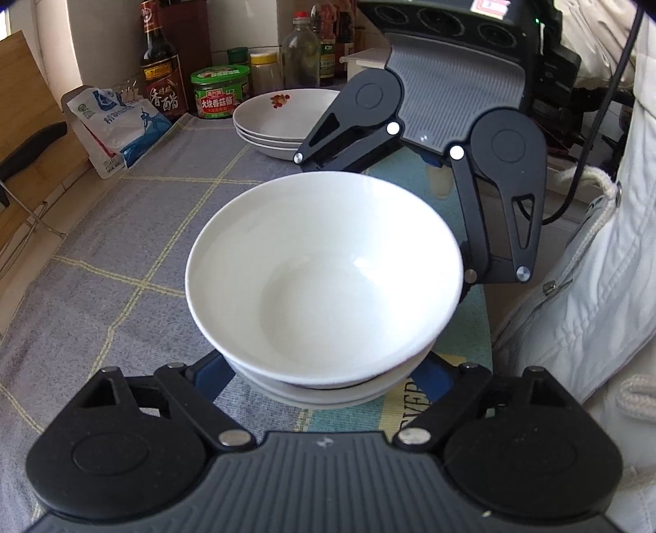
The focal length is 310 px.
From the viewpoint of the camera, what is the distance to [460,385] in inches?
3.18

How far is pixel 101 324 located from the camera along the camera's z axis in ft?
0.615

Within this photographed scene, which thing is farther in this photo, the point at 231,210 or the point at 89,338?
the point at 89,338

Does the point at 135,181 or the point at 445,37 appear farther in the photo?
the point at 135,181

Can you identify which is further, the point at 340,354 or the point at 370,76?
the point at 370,76

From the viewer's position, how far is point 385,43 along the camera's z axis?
0.701 meters

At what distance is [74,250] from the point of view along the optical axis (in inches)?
9.46

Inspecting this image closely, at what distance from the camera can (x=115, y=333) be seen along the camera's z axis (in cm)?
18.4

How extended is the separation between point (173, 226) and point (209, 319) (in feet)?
0.640

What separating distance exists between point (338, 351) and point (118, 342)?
162mm

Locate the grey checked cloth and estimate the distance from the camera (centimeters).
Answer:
(102, 253), 23.7 centimeters

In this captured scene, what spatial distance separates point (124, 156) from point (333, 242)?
14.40 inches

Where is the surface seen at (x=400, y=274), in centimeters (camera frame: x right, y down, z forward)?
(3.7, 0.0, 14.3)

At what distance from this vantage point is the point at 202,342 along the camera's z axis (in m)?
0.185

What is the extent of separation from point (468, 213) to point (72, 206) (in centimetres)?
43.4

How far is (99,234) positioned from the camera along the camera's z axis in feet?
0.834

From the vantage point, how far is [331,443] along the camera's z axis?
2.28 inches

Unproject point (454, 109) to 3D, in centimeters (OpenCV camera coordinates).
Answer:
(6.8, -8.5, 13.1)
